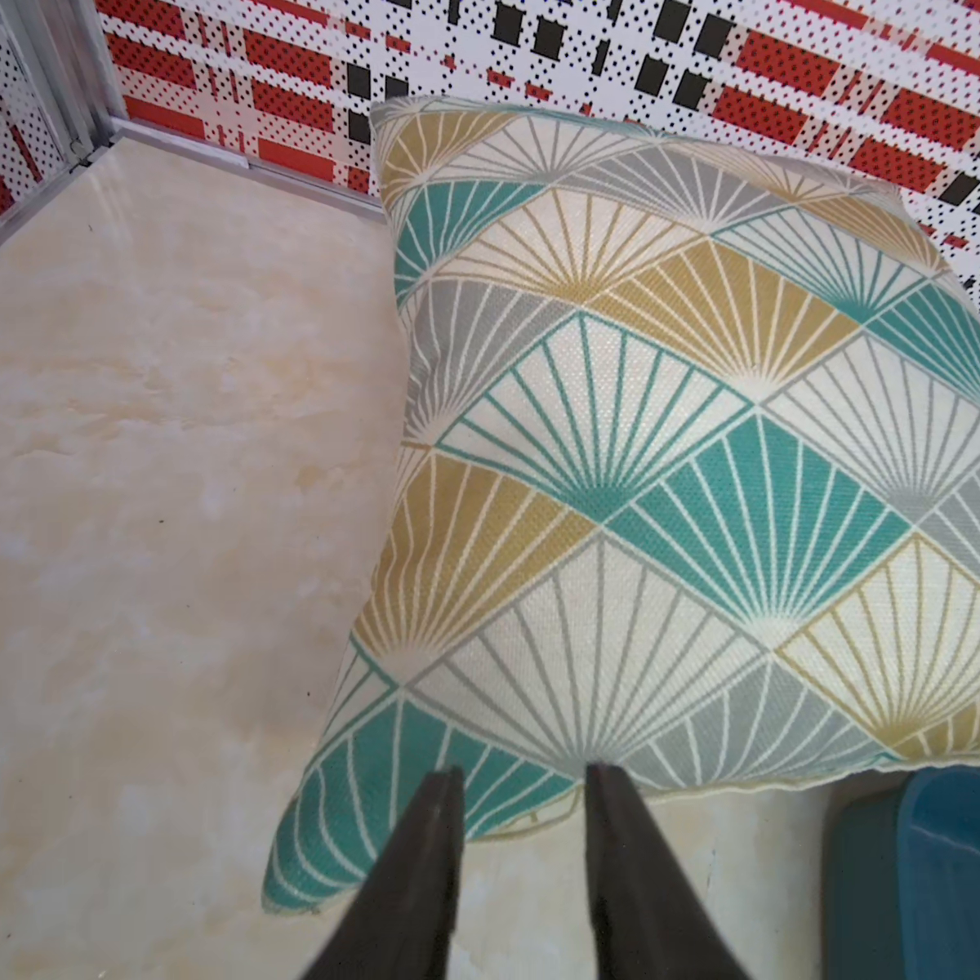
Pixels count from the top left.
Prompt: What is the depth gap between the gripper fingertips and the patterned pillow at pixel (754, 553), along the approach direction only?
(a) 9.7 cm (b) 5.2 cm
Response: (a) 9.7 cm

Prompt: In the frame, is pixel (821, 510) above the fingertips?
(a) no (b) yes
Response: (b) yes

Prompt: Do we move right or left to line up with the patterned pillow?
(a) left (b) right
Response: (b) right

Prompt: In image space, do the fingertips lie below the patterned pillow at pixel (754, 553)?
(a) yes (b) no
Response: (a) yes

